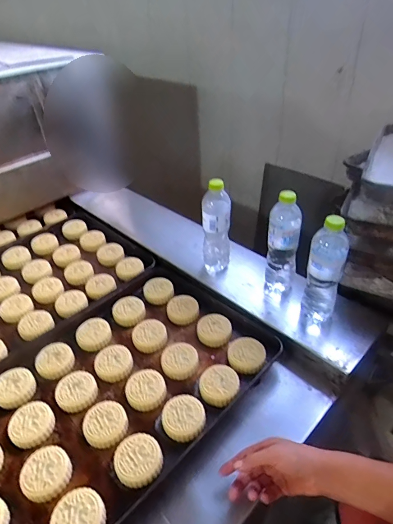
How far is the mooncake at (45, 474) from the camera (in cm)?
54.8
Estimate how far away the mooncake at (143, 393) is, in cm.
65.3
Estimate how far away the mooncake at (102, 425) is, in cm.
60.5
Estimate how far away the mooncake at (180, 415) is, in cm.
60.3
